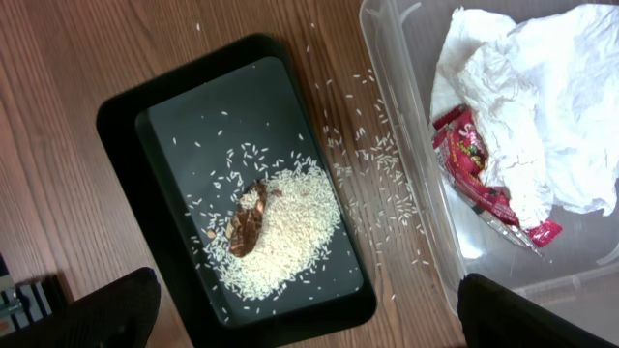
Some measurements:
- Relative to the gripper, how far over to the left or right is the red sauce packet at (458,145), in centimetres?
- 12.4 centimetres to the right
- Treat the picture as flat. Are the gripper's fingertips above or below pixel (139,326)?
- above
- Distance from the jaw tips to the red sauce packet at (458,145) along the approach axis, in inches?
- 6.9 inches
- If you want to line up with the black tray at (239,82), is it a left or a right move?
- left
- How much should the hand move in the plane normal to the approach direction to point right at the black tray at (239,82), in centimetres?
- 6.8 centimetres to the left, 2.1 centimetres up
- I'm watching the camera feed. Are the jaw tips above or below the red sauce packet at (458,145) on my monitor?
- below
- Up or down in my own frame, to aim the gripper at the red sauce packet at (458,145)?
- down
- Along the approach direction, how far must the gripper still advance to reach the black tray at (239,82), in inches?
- 9.2 inches
